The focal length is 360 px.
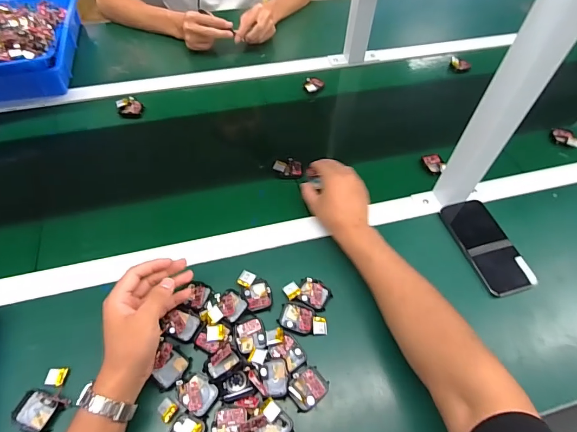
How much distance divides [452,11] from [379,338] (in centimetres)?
165.5

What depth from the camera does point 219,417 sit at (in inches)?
15.84

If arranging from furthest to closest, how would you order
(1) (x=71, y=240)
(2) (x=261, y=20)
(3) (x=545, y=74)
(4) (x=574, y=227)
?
(2) (x=261, y=20), (4) (x=574, y=227), (1) (x=71, y=240), (3) (x=545, y=74)

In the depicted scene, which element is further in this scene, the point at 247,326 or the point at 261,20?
the point at 261,20

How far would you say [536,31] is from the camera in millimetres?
374

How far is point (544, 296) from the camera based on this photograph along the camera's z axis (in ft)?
1.64

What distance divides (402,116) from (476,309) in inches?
30.89

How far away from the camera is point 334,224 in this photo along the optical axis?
511 millimetres

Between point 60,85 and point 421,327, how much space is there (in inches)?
30.05

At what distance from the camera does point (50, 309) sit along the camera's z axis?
47.4 centimetres

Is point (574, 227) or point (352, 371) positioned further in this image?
point (574, 227)

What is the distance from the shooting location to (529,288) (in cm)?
49.9

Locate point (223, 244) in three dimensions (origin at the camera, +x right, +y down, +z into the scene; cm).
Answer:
(-10.3, 4.6, 57.4)

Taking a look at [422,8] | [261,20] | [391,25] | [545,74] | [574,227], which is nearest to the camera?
[545,74]

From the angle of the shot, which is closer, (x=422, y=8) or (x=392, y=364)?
(x=392, y=364)

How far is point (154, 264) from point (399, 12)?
191.1 centimetres

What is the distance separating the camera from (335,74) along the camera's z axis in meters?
0.88

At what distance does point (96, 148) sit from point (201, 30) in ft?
1.14

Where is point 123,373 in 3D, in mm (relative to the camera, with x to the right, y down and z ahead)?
(-167, 160, 366)

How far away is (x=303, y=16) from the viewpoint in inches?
39.96

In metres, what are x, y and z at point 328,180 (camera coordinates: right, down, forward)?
(0.057, -0.052, 0.519)

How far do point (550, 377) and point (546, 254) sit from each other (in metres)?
0.18

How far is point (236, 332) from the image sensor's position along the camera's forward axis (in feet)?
1.50
